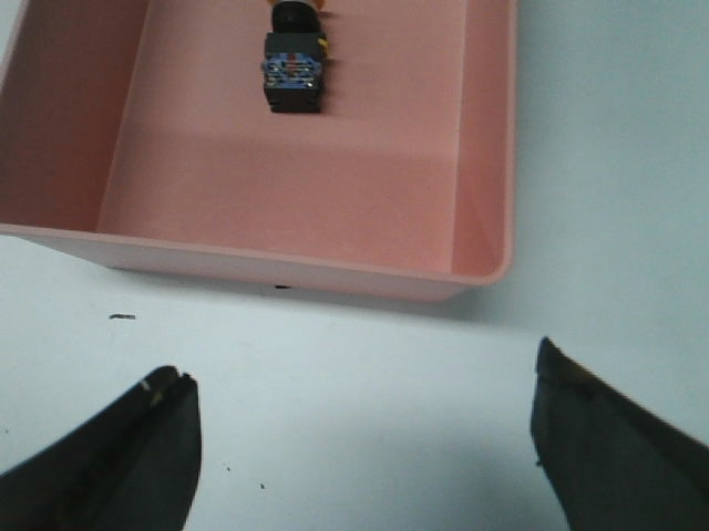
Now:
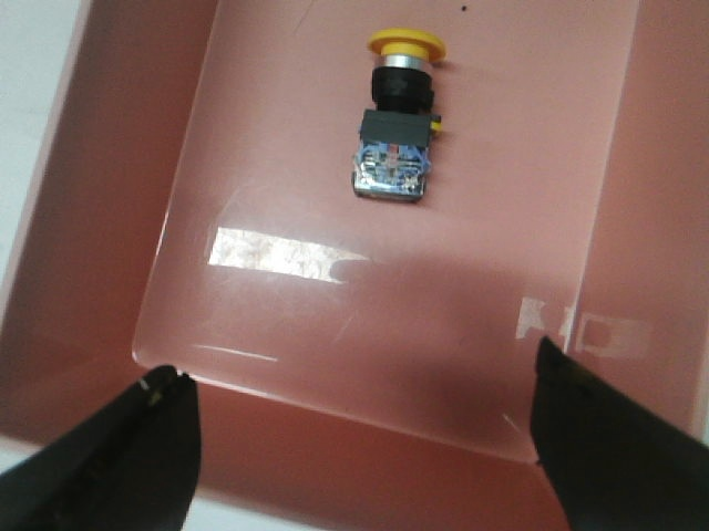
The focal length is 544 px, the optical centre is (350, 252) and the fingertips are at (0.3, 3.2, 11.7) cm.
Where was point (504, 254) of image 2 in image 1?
[395, 142]
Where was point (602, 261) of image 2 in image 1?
[470, 141]
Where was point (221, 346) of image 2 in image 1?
[168, 238]
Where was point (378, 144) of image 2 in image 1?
[279, 55]
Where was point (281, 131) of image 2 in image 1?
[208, 72]
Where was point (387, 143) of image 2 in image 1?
[286, 53]
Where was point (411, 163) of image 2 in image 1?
[306, 66]
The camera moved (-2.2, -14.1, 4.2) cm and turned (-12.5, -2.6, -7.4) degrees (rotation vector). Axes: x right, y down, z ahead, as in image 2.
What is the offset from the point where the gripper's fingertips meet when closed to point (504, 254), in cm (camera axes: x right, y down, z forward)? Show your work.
Match in image 1: (395, 142)
Lens distortion: small
Without the rotation = (395, 142) rotated by (12.5, 2.6, 7.4) degrees = (447, 19)
Shift in y = 19 - 254 = -235 px
Pixels from centre = 19 - 252 = -233 px
Depth = (focal length · move down - pixels from centre · move ahead) / shift = (544 · (-14.1) - (-233) · 4.2) / (-235) = (-7670.4 - (-978.6)) / (-235) = -6691.8 / (-235) = 28.5 cm
Right of the camera = (x - centre x) · depth / focal length = (504 - 350) · 28.5 / 544 = 8.1 cm
Down from the camera = (y - centre y) · depth / focal length = (254 - 252) · 28.5 / 544 = 0.1 cm
Offset = (right, down, depth) - fingertips = (8.1, 0.1, 28.5) - (0.3, 3.2, 11.7) = (7.8, -3.1, 16.8) cm
Between the fingers? no
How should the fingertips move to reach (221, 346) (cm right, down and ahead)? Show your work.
Match in image 1: (168, 238)
Lens distortion: small
Without the rotation = (168, 238) rotated by (12.5, 2.6, 7.4) degrees = (200, 95)
Shift in y = 95 - 346 = -251 px
Pixels from centre = 95 - 252 = -157 px
Depth = (focal length · move down - pixels from centre · move ahead) / shift = (544 · (-14.1) - (-157) · 4.2) / (-251) = (-7670.4 - (-659.4)) / (-251) = -7011 / (-251) = 27.9 cm
Right of the camera = (x - centre x) · depth / focal length = (221 - 350) · 27.9 / 544 = -6.6 cm
Down from the camera = (y - centre y) · depth / focal length = (346 - 252) · 27.9 / 544 = 4.8 cm
Offset = (right, down, depth) - fingertips = (-6.6, 4.8, 27.9) - (0.3, 3.2, 11.7) = (-6.9, 1.6, 16.2) cm
Between the fingers? no
